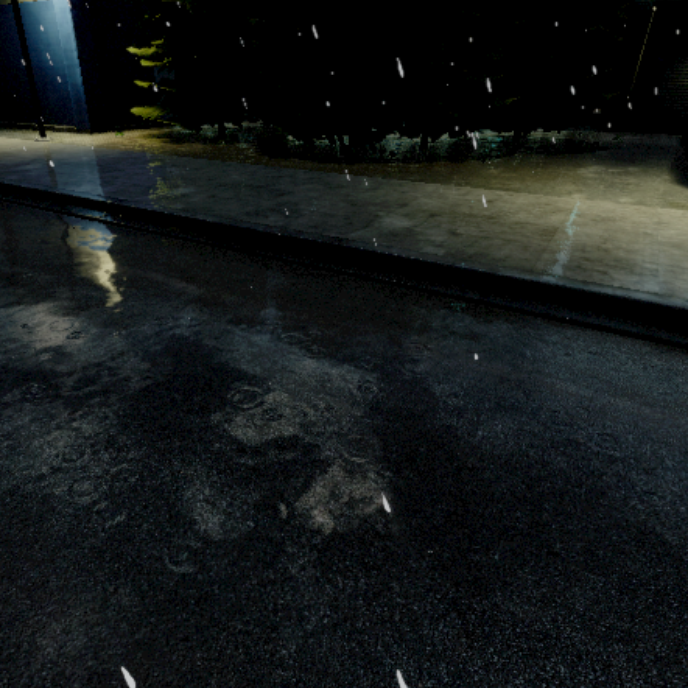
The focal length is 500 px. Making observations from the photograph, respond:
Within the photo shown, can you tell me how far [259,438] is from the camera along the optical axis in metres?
3.78

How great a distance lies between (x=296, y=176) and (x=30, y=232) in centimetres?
620

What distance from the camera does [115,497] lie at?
3144 mm

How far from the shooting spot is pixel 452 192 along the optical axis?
1085cm

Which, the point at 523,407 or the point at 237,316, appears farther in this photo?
the point at 237,316

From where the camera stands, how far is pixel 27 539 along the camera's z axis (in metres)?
2.80

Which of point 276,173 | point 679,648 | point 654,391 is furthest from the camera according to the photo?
point 276,173

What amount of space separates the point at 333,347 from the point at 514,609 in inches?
114

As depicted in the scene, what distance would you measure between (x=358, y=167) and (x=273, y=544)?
43.1 ft

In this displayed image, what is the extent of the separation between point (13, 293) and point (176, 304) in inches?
86.0

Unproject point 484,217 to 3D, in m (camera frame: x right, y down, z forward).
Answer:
(2.39, -2.23, 9.02)

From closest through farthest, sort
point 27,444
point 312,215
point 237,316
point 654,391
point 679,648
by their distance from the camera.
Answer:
point 679,648 → point 27,444 → point 654,391 → point 237,316 → point 312,215

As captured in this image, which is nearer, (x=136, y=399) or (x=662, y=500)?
(x=662, y=500)

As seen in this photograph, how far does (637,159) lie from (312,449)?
57.0 feet

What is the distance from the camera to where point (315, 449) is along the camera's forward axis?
3.72 m

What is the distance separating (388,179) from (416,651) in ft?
35.9

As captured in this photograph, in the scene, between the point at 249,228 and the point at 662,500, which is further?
the point at 249,228

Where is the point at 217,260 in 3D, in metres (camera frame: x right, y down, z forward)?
(-1.94, -1.26, 7.29)

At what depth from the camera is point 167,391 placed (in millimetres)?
4237

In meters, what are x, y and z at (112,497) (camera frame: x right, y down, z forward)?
(-1.54, 1.01, 3.14)

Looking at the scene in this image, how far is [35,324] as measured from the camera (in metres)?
5.19

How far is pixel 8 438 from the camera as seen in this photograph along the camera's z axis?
3.55 metres

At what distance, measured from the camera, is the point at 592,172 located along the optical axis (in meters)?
14.5
